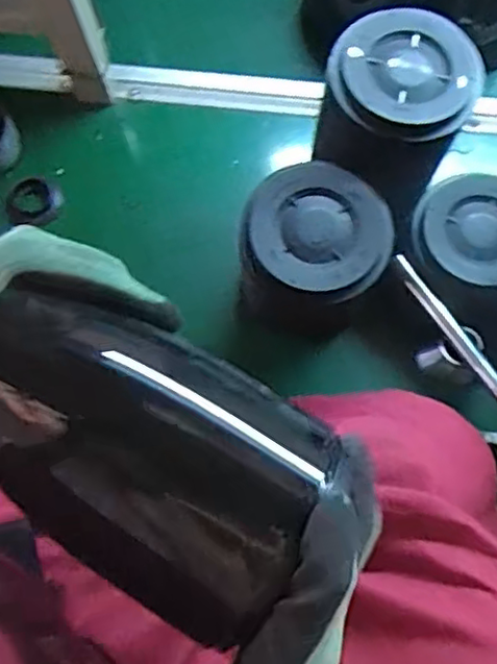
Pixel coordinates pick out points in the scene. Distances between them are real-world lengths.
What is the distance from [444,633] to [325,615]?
0.280 meters

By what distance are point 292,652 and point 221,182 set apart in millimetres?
476

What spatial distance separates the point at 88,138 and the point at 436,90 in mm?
330

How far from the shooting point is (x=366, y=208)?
21.86 inches

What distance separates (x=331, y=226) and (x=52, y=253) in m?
0.259

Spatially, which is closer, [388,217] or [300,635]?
[300,635]

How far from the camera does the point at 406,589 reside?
55.8 cm

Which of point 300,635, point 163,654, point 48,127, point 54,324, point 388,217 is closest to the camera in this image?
point 300,635

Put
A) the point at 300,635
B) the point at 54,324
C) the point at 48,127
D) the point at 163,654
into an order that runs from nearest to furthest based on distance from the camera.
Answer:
1. the point at 300,635
2. the point at 54,324
3. the point at 163,654
4. the point at 48,127

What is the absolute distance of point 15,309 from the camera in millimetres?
351

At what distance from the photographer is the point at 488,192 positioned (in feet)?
2.066

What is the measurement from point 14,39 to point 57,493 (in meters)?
0.450

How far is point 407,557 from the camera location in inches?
22.19

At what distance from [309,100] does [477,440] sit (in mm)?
362

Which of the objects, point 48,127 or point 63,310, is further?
point 48,127

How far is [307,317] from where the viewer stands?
69.1cm

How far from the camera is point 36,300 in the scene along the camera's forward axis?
1.165ft

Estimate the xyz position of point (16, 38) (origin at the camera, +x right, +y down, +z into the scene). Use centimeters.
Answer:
(-20.9, -26.5, 61.5)

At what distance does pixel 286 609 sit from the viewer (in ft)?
1.035

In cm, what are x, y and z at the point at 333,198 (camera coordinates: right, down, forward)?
(6.8, -10.7, 55.6)

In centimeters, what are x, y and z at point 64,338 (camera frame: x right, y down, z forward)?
(-9.2, 0.3, 35.0)

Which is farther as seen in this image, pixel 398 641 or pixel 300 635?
pixel 398 641

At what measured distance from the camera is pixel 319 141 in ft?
2.147
